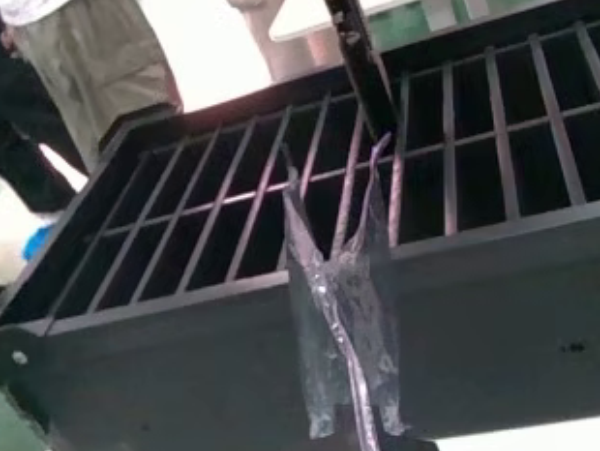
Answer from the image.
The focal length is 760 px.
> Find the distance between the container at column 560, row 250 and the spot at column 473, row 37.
They're about 13 in apart.
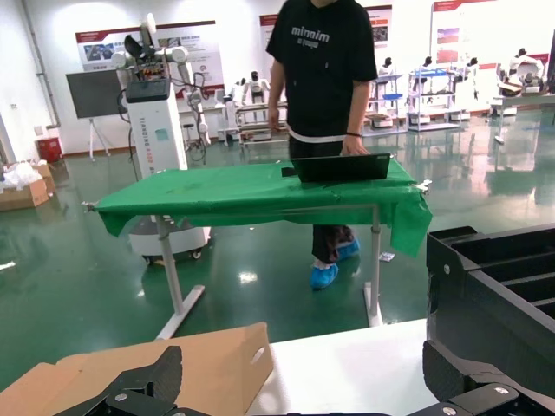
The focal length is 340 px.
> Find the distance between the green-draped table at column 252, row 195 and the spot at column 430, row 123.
They're about 242 in apart.
